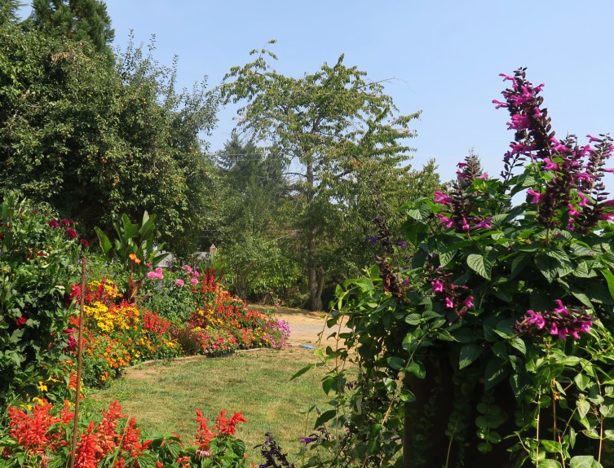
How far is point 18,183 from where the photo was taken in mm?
12538

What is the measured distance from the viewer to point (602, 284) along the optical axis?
5.35ft

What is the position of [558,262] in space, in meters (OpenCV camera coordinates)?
(0.64, 0.07, 1.54)

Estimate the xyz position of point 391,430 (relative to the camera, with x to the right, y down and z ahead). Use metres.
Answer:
(0.30, 0.70, 2.11)

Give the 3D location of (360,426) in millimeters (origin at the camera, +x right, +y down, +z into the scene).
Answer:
(168, 621, 1885)

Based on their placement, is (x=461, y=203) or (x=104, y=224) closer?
(x=461, y=203)

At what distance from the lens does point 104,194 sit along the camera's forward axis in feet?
43.7

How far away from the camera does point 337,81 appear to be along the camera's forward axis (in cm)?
2239

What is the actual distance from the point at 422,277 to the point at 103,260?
7.66 m

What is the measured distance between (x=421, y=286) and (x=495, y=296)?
20 cm

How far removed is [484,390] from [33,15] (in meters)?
23.8

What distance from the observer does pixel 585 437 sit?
65.7 inches

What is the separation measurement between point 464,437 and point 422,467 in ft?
0.60

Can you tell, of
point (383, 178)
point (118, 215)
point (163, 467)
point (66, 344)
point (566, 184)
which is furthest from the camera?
point (383, 178)

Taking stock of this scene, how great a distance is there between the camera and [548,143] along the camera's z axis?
1.79m

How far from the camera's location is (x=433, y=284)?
64.2 inches

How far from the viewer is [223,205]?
673 inches

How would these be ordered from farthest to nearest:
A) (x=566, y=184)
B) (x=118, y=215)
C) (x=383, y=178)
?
(x=383, y=178), (x=118, y=215), (x=566, y=184)

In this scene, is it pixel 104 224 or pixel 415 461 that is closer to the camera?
pixel 415 461

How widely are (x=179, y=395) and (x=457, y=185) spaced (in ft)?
15.8

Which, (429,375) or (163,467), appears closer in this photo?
(429,375)

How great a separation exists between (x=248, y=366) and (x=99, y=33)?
1834cm

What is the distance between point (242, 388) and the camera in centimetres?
645
